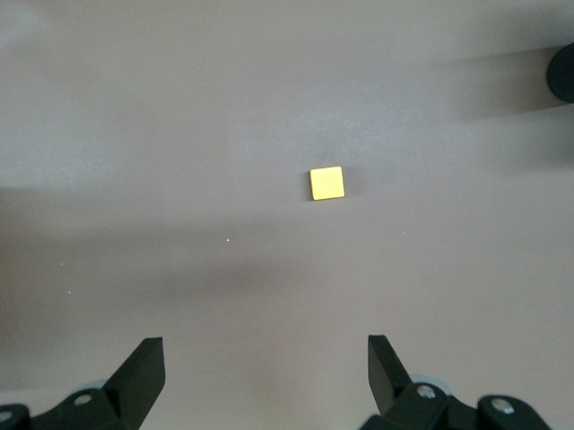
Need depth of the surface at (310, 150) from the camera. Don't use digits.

Sixty centimetres.

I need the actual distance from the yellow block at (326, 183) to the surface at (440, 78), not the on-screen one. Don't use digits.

Twenty-six centimetres.

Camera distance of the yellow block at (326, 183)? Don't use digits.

Fifty-seven centimetres.

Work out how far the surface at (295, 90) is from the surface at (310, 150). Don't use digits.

Ten centimetres.

